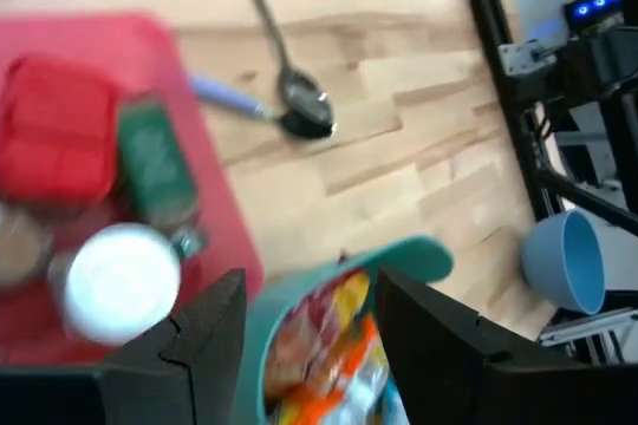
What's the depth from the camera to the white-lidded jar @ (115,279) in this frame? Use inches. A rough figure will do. 6 inches
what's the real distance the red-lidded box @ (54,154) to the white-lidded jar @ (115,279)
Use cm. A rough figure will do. 7 centimetres
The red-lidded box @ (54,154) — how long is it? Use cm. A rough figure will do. 7 centimetres
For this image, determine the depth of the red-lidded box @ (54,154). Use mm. 173 millimetres
